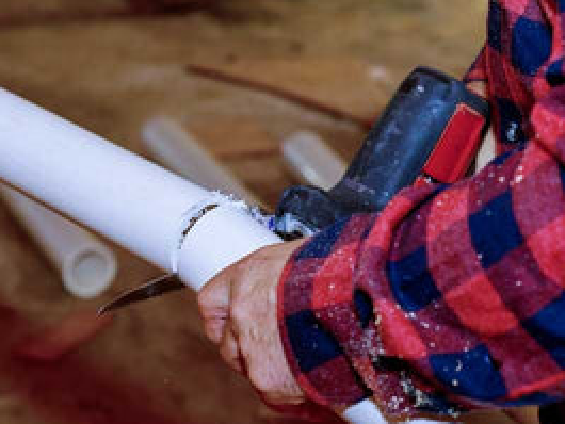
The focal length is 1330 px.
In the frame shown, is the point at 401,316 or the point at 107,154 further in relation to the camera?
the point at 107,154

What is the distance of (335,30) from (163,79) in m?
0.85

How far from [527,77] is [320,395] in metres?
0.35

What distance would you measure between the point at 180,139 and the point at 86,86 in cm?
63

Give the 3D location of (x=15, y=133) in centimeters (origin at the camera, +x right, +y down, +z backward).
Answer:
(-27, -8, -132)

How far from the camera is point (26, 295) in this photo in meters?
2.93

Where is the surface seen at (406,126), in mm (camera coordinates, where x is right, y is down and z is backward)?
(133, -92, -1434)

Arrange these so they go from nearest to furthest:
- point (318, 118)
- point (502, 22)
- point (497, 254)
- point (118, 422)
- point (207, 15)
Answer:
point (497, 254), point (502, 22), point (118, 422), point (318, 118), point (207, 15)

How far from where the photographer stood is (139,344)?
2.80m

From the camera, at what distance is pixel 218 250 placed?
1226 mm

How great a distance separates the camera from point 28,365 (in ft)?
8.83

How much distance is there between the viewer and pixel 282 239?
1.31 metres

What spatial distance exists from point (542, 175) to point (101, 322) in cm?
198

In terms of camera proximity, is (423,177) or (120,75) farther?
(120,75)

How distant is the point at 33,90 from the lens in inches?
155

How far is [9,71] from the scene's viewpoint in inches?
160

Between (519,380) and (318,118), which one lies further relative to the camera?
(318,118)

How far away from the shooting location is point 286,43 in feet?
14.9

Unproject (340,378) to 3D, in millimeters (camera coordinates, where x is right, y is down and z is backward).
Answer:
(48, 139, -1112)

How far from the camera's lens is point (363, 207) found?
141 centimetres

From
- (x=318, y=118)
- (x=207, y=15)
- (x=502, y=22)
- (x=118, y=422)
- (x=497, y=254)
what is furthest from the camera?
(x=207, y=15)

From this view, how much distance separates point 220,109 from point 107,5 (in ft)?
3.14

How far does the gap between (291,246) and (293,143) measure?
7.84ft
